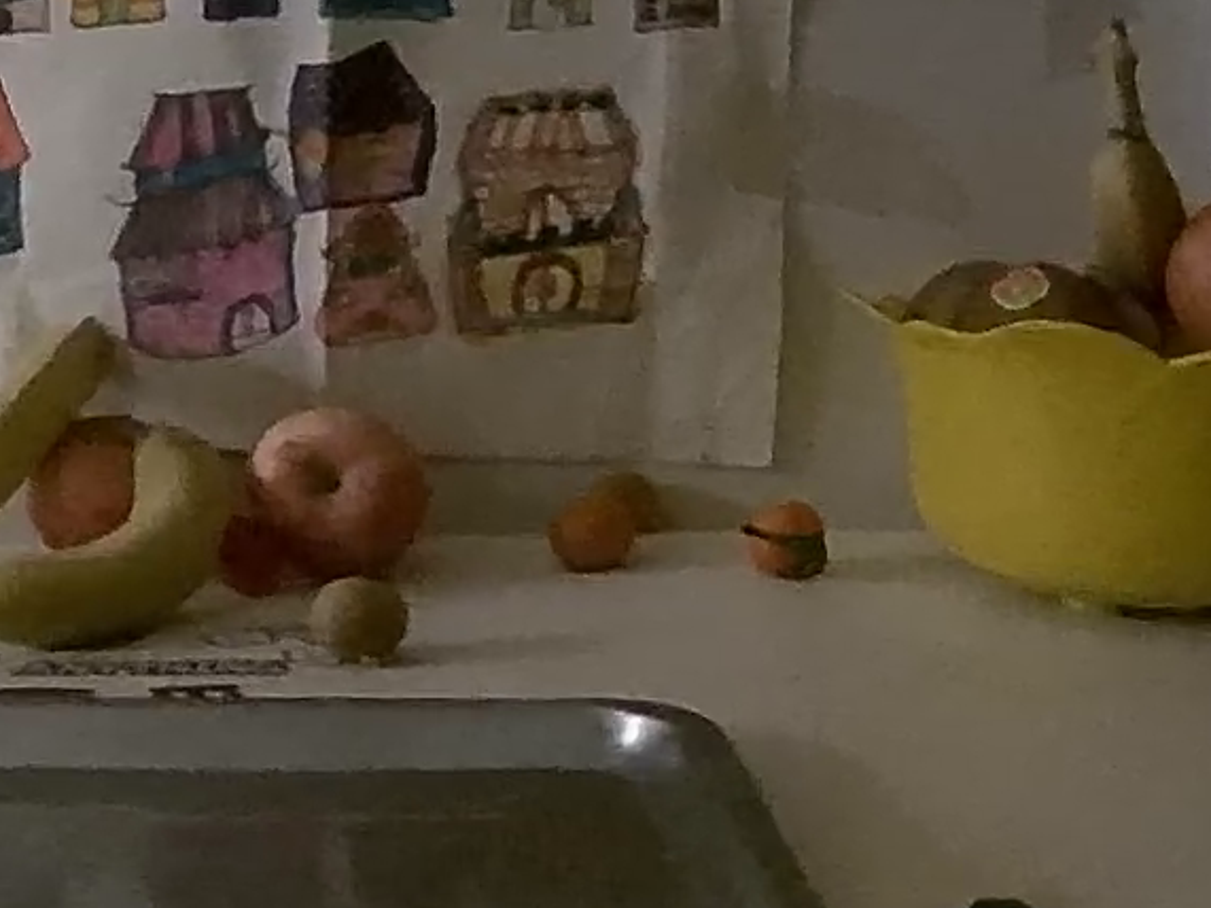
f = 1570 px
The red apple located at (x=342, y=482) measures 5.7 centimetres across.
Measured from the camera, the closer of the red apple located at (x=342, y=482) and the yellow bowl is the yellow bowl.
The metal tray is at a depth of 32.8 centimetres.
